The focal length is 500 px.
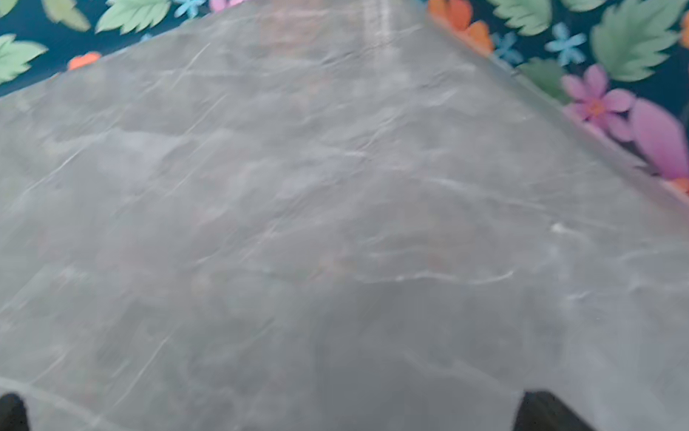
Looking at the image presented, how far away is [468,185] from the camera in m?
0.336

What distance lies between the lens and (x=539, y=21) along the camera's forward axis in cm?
39.2

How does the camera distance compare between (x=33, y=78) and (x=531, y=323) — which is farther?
(x=33, y=78)

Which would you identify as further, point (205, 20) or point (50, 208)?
point (205, 20)

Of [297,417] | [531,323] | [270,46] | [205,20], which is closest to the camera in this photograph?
[297,417]

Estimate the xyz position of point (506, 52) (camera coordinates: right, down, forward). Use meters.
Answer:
(0.130, -0.128, 0.425)

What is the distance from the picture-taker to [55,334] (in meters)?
0.280

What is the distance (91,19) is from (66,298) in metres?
0.282

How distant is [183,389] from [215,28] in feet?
1.076

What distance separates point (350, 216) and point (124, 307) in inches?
5.81

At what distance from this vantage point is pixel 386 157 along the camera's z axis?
35.2 cm

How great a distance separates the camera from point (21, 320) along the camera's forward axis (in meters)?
0.285

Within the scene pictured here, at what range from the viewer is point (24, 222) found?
329 mm

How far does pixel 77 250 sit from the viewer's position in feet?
1.028

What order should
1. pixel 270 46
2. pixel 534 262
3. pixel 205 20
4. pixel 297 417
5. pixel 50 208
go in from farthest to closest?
pixel 205 20 > pixel 270 46 > pixel 50 208 > pixel 534 262 > pixel 297 417

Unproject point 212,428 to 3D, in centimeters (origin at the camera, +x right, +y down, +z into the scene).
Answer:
(-6.6, 9.5, 25.1)

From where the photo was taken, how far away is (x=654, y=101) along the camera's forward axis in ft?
1.138

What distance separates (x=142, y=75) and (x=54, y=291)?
8.16 inches

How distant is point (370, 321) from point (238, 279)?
0.079 m

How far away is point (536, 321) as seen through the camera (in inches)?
11.08

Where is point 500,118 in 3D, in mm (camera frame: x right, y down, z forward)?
(108, -67, 376)

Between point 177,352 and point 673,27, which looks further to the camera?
point 673,27

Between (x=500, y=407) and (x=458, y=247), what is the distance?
8.2cm
